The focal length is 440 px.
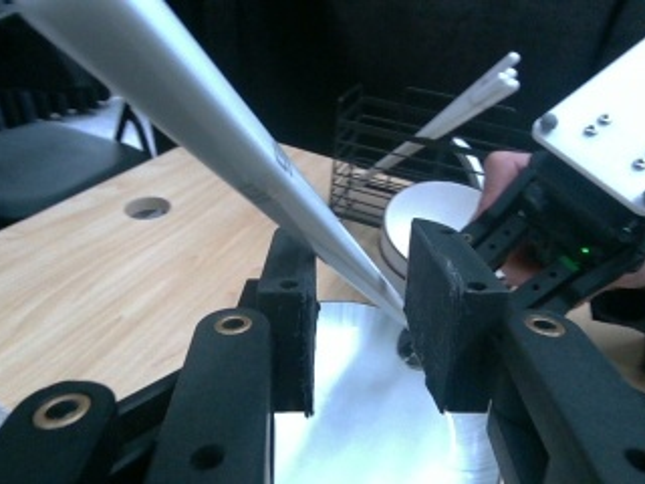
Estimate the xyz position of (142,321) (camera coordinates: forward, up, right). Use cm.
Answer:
(35.9, -6.5, -14.8)

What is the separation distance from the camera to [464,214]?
370mm

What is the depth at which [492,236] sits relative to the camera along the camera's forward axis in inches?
8.78

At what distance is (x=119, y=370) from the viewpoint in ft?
1.05

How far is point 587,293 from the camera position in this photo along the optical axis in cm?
20.1

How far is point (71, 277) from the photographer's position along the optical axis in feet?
1.29

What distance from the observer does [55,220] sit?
463 mm

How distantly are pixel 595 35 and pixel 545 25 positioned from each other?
0.393ft

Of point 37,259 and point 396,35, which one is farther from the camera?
point 396,35

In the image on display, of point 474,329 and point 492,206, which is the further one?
point 492,206

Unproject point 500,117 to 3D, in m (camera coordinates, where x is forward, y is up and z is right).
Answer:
(1.271, 0.361, 0.519)

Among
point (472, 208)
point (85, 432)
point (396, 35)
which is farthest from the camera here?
point (396, 35)

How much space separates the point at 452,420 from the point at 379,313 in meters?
0.09

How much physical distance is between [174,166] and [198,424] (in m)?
0.58

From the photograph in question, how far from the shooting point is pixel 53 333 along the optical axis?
1.117ft

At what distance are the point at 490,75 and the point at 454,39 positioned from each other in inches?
40.93

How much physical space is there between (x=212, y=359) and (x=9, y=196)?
3.157ft

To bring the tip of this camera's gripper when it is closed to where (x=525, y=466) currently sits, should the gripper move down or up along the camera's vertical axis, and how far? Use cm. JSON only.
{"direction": "down", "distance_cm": 2.5}

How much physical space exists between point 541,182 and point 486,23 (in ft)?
3.80

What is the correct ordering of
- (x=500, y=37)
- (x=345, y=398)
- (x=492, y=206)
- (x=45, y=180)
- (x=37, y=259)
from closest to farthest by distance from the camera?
(x=492, y=206) → (x=345, y=398) → (x=37, y=259) → (x=45, y=180) → (x=500, y=37)

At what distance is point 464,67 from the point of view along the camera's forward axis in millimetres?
1245

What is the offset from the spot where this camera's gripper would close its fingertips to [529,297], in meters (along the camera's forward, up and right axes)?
(0.094, -0.019, 0.089)

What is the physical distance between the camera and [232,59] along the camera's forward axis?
5.088 ft

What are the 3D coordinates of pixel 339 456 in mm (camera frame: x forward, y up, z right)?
(271, -134, 11)

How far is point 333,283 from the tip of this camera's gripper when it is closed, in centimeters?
30.6

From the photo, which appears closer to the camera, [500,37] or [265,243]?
[265,243]

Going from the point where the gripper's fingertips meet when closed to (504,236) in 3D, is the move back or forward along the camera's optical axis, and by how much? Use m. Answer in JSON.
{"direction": "forward", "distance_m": 0.108}
